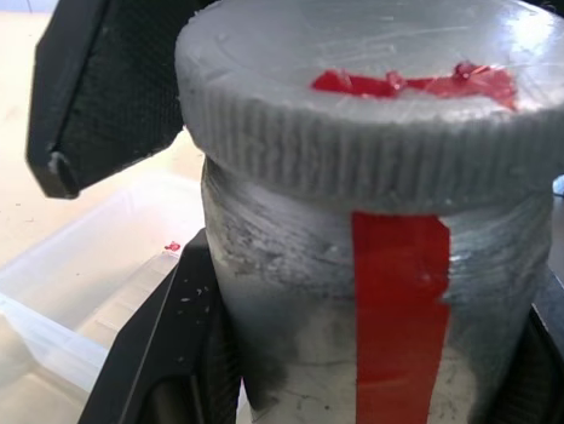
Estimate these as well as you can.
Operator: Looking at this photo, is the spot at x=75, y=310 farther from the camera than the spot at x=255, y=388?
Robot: yep
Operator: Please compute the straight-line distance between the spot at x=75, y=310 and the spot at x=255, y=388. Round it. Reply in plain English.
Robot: The 3D distance between the spot at x=75, y=310 and the spot at x=255, y=388 comes to 19 centimeters.
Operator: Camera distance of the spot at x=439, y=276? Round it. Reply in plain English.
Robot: In this image, the depth of the spot at x=439, y=276 is roughly 5 centimeters.
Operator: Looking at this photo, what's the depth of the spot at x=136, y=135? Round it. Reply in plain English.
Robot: Relative to the camera, the spot at x=136, y=135 sits at a depth of 7 centimeters.
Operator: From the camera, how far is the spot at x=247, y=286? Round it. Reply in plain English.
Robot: From the lens, the spot at x=247, y=286 is about 6 centimeters away.
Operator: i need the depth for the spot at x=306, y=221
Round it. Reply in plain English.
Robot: The camera is separated from the spot at x=306, y=221 by 5 centimeters.
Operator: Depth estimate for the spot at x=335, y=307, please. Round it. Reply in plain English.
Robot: The spot at x=335, y=307 lies at roughly 6 centimeters from the camera.
